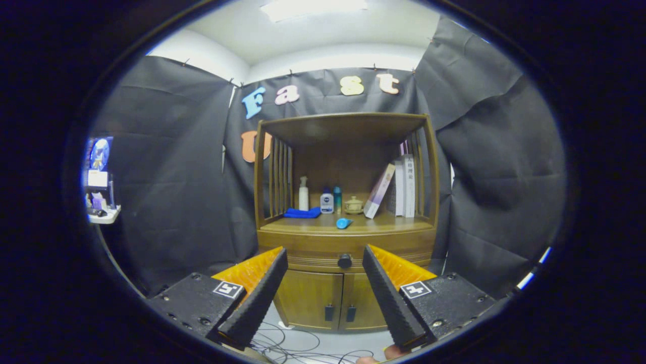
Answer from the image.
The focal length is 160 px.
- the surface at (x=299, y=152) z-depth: 813 mm.
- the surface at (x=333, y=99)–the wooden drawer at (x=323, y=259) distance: 1280 mm.
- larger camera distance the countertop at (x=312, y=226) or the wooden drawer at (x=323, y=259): The countertop.
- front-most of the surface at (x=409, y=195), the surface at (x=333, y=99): The surface at (x=409, y=195).
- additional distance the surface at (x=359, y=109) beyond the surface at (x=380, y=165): 367 mm.
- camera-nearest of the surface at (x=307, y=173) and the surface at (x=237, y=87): The surface at (x=307, y=173).
